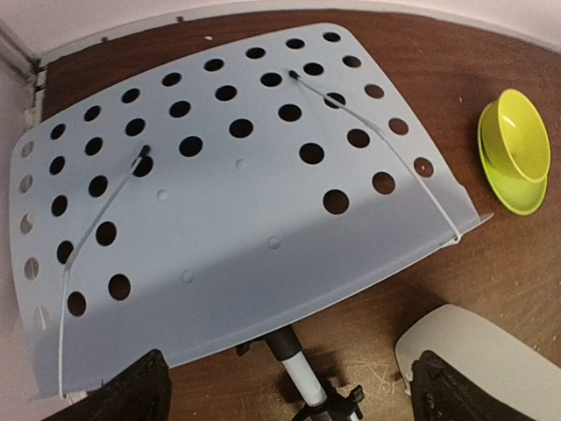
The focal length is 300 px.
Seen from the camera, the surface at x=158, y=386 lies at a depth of 8.3 cm.
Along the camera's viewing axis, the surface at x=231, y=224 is 20.5 cm out.
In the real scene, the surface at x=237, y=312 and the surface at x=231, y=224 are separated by 6.1 cm, point to point.
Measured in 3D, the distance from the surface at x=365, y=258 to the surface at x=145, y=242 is 15.9 cm.
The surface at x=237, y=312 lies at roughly 18.7 cm from the camera.
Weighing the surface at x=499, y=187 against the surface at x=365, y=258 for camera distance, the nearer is the surface at x=365, y=258.
